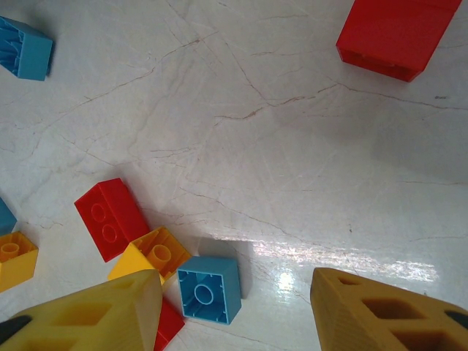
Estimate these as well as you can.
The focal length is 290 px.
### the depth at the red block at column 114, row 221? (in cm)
19.2

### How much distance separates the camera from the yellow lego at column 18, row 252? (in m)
0.263

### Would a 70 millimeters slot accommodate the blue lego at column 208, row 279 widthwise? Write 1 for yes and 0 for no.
1

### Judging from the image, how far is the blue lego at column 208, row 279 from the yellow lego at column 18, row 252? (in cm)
20.6

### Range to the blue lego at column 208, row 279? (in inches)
6.7

